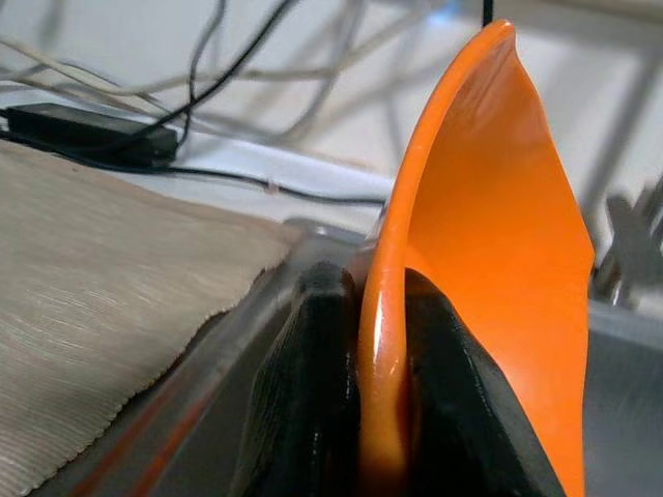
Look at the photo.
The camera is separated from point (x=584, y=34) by 12.7 in.
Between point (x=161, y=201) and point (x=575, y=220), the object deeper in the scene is point (x=161, y=201).
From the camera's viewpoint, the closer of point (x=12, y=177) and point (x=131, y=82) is point (x=12, y=177).
